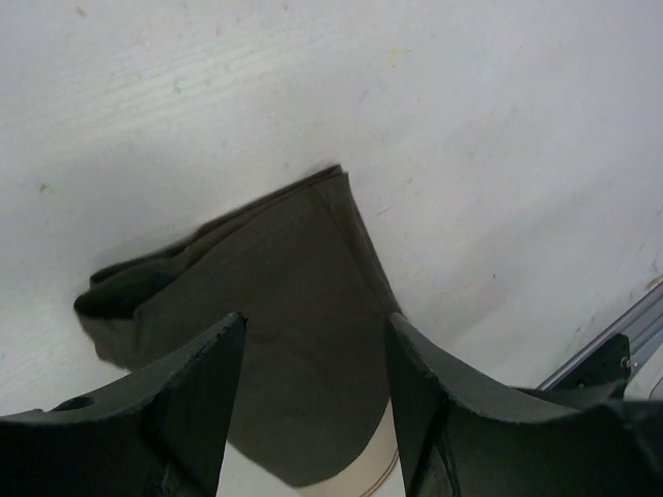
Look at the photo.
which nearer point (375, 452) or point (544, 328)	point (375, 452)
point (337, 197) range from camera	27 centimeters
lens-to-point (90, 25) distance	20 centimeters
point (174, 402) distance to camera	8 centimeters
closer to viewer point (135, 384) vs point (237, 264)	point (135, 384)
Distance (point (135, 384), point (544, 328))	43 centimeters
